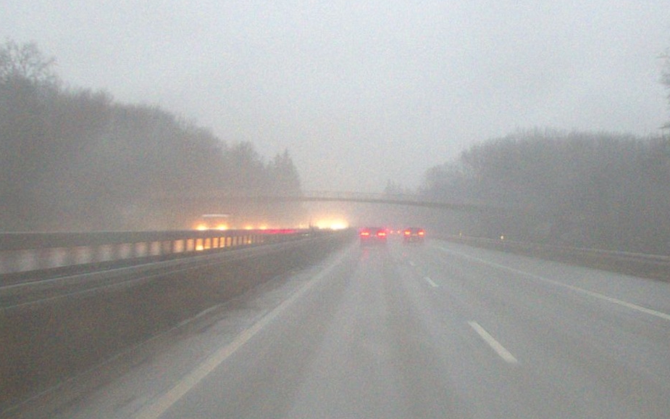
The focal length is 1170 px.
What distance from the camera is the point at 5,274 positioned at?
13304 millimetres

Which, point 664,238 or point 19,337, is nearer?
point 19,337

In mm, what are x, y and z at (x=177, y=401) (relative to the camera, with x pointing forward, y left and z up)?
(10432, 1383, -1620)

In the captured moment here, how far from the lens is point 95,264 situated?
17446 mm

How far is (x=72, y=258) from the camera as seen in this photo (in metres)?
16.0

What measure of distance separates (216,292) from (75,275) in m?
5.90

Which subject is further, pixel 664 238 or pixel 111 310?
pixel 664 238

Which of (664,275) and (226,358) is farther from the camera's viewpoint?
(664,275)

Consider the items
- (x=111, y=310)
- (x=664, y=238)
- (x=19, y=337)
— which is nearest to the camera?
(x=19, y=337)

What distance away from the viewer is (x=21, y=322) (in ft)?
34.9

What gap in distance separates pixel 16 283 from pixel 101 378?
2340 millimetres

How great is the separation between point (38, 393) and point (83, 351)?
166cm

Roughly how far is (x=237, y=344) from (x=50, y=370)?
4.69m

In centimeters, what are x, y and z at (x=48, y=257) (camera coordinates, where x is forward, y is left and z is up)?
(1479, 354, -57)

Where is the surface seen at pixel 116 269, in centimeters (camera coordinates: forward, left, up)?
(1870, 342, -91)

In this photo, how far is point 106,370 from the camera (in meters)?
12.0

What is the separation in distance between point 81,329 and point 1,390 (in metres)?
2.99

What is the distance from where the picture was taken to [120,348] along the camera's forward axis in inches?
507

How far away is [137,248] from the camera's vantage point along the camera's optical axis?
20024 millimetres

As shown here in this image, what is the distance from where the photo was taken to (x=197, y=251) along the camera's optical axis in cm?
2668

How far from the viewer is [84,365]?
11.5 metres

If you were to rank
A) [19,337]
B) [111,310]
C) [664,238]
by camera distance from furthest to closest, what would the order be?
[664,238] > [111,310] > [19,337]

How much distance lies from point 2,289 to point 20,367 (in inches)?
151
